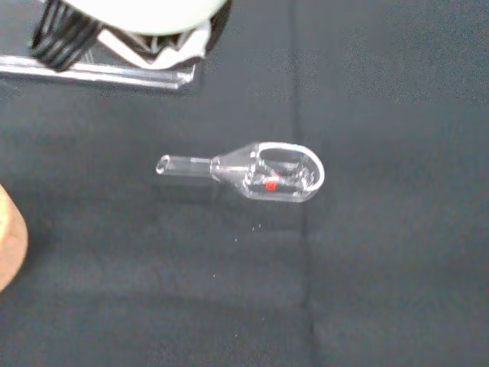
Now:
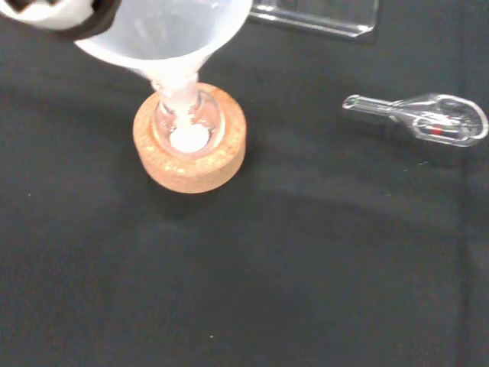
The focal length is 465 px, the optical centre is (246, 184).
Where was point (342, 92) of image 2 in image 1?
[158, 153]
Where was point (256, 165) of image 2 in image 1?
[41, 261]
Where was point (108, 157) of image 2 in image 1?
out of view
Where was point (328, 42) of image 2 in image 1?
[144, 97]
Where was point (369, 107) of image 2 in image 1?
[187, 168]
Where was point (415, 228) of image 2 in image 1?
[248, 314]
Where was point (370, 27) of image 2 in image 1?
[193, 77]
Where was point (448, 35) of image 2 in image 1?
[280, 77]
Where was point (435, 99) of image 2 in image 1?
[262, 149]
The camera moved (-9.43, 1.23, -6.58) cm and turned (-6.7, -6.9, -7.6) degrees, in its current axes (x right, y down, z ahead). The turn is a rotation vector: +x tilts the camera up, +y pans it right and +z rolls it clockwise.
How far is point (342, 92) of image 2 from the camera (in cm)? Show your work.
In image 1: (158, 153)
Lens distortion: small
Without the rotation = (158, 153) rotated by (6.7, 6.9, 7.6) degrees = (222, 91)
Shift in x = 222 - 342 = -120 px
Pixels from centre = 222 - 246 = -24 px
Depth = (focal length × move right - pixels from centre × move ahead) / shift = (465 × (-9.43) - (-24) × (-6.58)) / (-120) = (-4384.95 - 157.92) / (-120) = -4542.87 / (-120) = 37.9 cm
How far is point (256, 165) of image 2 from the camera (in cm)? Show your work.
In image 1: (41, 261)
Lens distortion: small
Without the rotation = (41, 261) rotated by (6.7, 6.9, 7.6) degrees = (102, 181)
Shift in x = 102 - 256 = -154 px
Pixels from centre = 102 - 246 = -144 px
Depth = (focal length × move right - pixels from centre × move ahead) / shift = (465 × (-9.43) - (-144) × (-6.58)) / (-154) = (-4384.95 - 947.52) / (-154) = -5332.47 / (-154) = 34.6 cm
